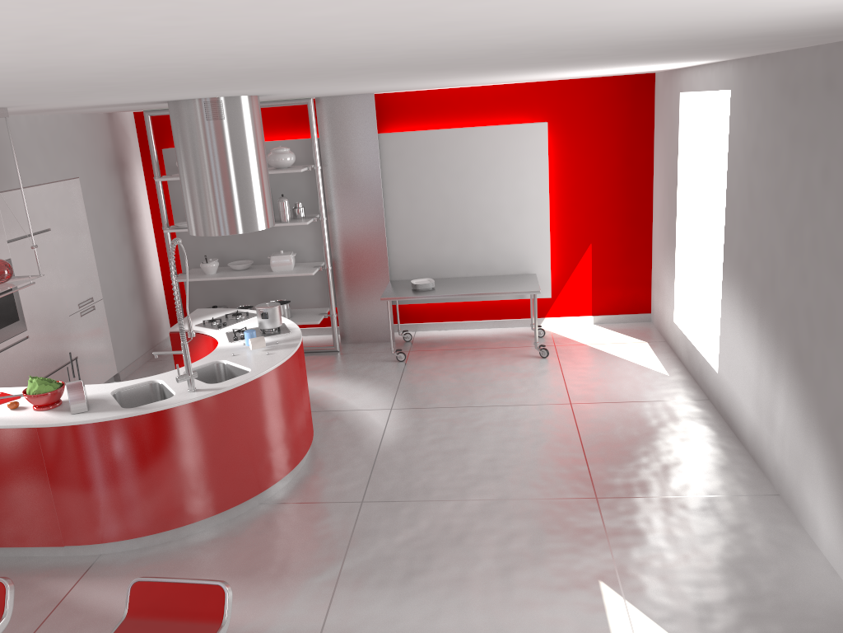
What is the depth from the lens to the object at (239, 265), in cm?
770.8
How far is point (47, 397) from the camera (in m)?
4.301
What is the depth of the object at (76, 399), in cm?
426.4
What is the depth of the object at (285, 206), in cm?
725.6
